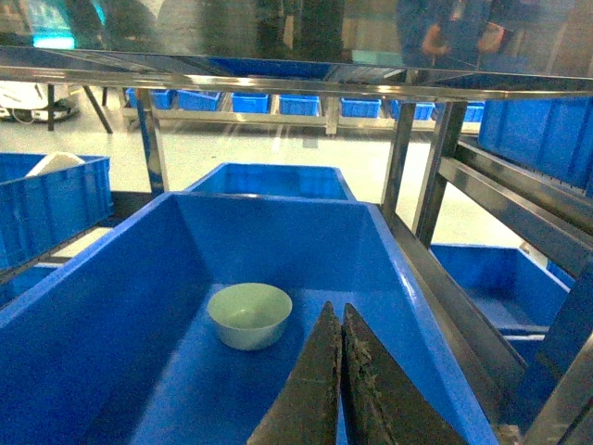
<question>Which one's nearer, the spot at column 568, row 133 or the spot at column 328, row 311?</question>
<answer>spot at column 328, row 311</answer>
<question>For the spot at column 113, row 216 and the spot at column 220, row 348, which is farther from the camera?</question>
<answer>spot at column 113, row 216</answer>
<question>Depth reading at the spot at column 6, row 206, in cm? Digits only.</question>
<answer>67.8</answer>
<question>Which one is deeper in the image, the spot at column 421, row 366 or the spot at column 428, row 173?</question>
<answer>spot at column 428, row 173</answer>
<question>Say how far the spot at column 113, row 216 is from the spot at column 568, row 133. I need it in cm. Digits only.</question>
<answer>110.8</answer>
<question>How far off is the spot at column 428, row 173 from the spot at column 328, row 311, in cm? Digits only.</question>
<answer>94.2</answer>
